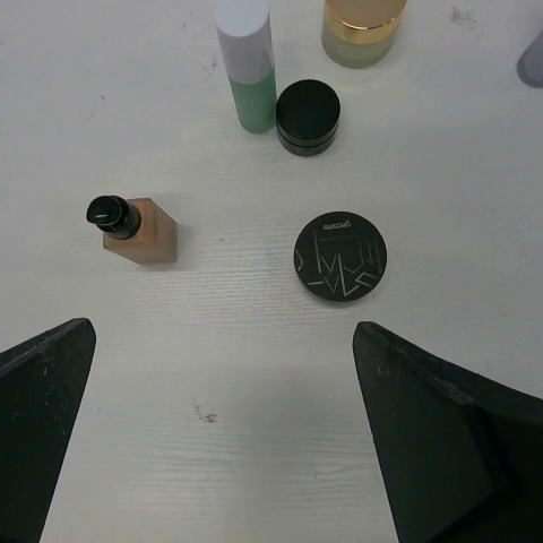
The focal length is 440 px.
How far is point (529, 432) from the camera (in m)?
0.061
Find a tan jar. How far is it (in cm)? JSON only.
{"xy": [364, 28], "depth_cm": 29.5}
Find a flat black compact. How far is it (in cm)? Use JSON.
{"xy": [341, 256], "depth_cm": 29.3}
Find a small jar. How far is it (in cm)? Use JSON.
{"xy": [308, 117], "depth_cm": 30.4}
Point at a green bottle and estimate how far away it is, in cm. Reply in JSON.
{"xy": [247, 78], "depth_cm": 26.7}
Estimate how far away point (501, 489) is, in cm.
6.7
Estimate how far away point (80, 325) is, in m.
0.139
